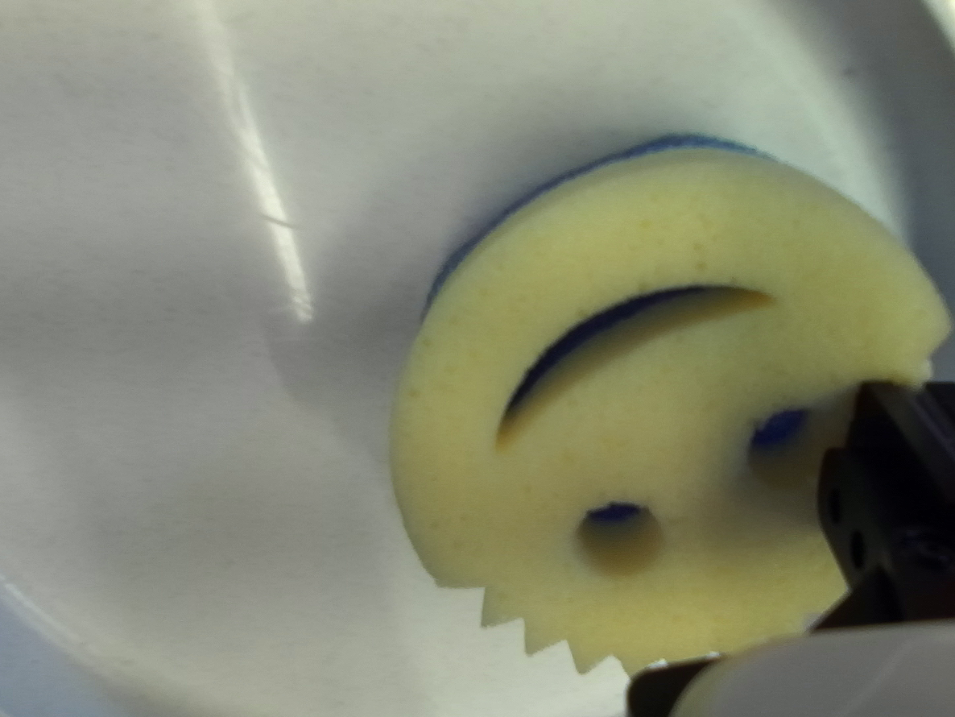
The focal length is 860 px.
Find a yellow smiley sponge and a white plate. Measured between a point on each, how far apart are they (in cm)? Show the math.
Yellow smiley sponge: at (671, 309), depth ~ 14.6 cm
White plate: at (140, 194), depth ~ 16.2 cm
Offset in the image plane ~ 10.1 cm
Depth offset = 16.2 - 14.6 = 1.6 cm
Total distance = sqrt(offset in the image plane**2 + depth offset**2) = sqrt(10.1**2 + 1.6**2) = 10.2 cm
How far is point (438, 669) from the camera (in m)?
0.243
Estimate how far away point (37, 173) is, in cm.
15.8
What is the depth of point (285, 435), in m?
0.195
